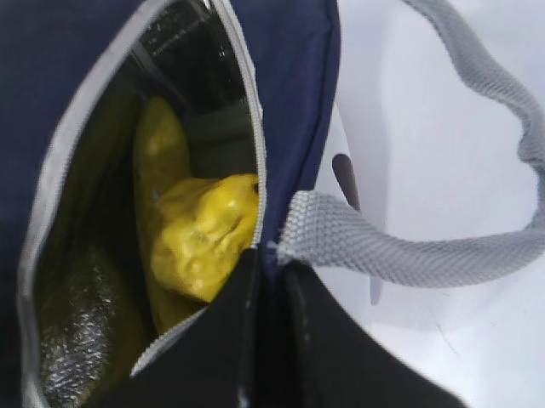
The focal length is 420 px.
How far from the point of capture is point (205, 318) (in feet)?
0.27

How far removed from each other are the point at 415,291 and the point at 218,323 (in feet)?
0.88

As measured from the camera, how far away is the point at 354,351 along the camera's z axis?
71mm

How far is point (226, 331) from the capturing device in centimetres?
7.7

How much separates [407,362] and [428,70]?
0.22m

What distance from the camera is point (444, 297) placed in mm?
309

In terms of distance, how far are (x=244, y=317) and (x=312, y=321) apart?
0.52 inches

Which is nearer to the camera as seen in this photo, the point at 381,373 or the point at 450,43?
the point at 381,373

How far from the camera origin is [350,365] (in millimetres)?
66

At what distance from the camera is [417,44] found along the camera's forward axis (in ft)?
1.07

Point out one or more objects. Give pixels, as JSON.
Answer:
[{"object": "pear", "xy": [209, 235]}, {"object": "lunch box", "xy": [217, 139]}, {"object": "grey handle", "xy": [401, 256]}, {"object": "banana", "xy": [161, 154]}]

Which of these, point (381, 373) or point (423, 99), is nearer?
point (381, 373)

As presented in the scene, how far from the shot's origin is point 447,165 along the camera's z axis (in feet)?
1.03

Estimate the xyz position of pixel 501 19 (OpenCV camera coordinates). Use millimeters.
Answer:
(167, -124, 310)

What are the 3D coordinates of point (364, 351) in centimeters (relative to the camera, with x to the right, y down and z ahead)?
(1.5, 2.8, 7.1)

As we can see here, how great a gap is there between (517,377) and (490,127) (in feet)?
0.58

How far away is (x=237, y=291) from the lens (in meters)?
0.09
